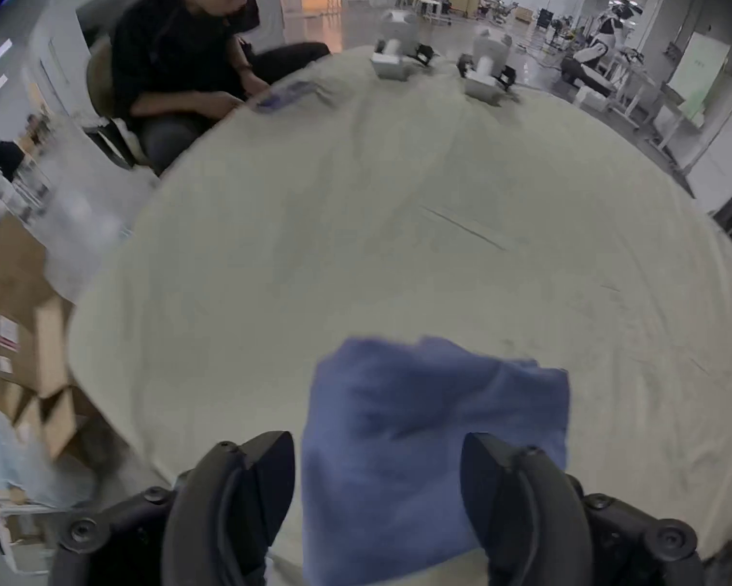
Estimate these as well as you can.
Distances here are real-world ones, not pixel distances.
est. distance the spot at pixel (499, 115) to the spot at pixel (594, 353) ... 47.6 cm.
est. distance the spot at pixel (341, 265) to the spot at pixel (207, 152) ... 36.1 cm.
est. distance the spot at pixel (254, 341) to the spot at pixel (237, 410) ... 6.5 cm.
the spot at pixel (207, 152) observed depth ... 39.6 cm.
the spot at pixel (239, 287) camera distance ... 26.4 cm.
